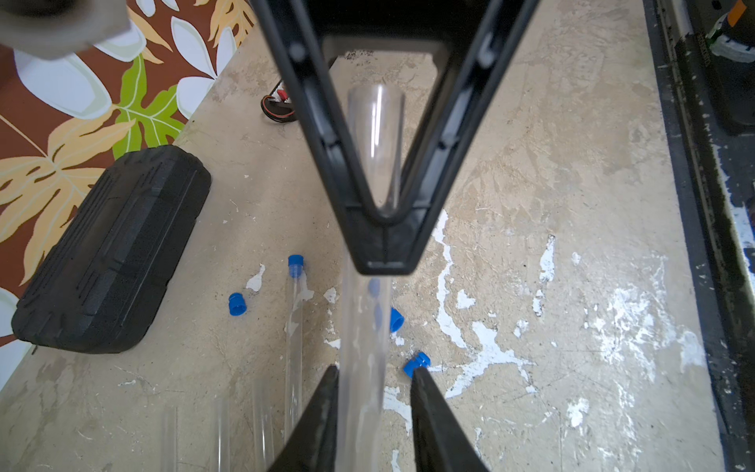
Should the hand be moved left or right to match up with the black case seen at (111, 253)?
left

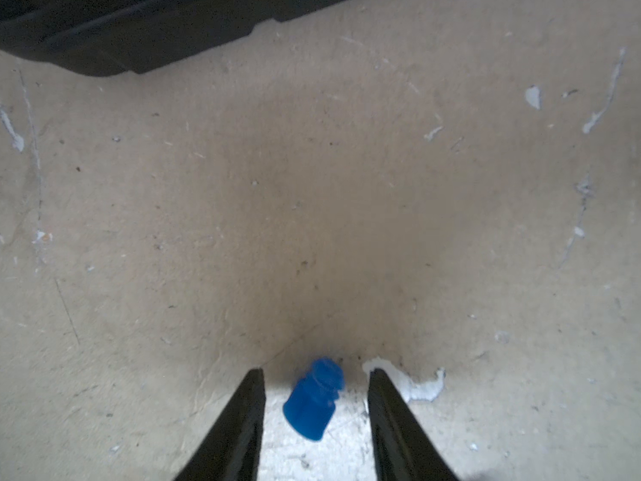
Should the hand be moved left or right to match up with the black case seen at (128, 20)?
left

